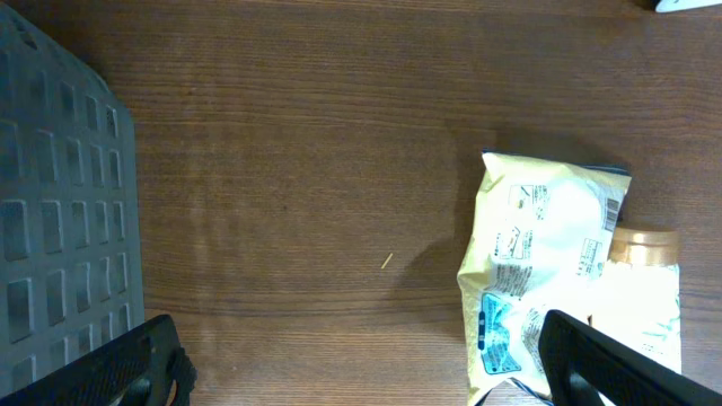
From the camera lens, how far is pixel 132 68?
1.030 feet

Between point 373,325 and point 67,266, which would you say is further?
point 373,325

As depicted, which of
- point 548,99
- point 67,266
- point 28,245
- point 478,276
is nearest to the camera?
point 28,245

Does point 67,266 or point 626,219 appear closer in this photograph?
point 67,266

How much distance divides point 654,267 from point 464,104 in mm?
204

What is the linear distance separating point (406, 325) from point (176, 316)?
7.82 inches

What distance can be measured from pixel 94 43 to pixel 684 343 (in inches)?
22.97

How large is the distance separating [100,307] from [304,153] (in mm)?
185

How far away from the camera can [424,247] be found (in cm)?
32.0

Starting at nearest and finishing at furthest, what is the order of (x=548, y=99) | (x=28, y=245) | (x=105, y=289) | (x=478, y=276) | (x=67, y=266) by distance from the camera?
(x=28, y=245), (x=67, y=266), (x=105, y=289), (x=478, y=276), (x=548, y=99)

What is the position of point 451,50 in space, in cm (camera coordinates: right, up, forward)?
(7.8, 13.6, 32.2)

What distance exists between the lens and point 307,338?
31.6 centimetres

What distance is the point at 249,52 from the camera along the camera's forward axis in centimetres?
31.7

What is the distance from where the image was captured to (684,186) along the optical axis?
327 millimetres

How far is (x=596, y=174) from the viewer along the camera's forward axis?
288 millimetres

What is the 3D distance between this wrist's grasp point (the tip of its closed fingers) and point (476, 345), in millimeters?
211

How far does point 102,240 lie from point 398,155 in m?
0.234

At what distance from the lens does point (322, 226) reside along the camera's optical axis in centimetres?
31.7

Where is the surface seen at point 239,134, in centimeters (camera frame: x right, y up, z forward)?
(-10.7, 6.0, 31.6)

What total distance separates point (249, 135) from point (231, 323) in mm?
162

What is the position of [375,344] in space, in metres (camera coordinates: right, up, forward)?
(0.010, -0.122, 0.317)

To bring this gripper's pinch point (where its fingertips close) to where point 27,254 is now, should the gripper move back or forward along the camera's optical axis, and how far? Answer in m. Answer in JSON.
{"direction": "forward", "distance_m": 0.088}

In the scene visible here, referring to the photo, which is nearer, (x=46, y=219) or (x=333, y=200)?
(x=46, y=219)

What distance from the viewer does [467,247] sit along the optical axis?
0.320 meters

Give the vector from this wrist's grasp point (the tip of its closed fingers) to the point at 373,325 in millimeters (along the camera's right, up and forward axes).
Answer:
(10, -72, 222)

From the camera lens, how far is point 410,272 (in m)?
0.319

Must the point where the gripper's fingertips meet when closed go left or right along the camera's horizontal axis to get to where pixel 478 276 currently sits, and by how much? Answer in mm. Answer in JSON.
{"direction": "right", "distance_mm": 95}
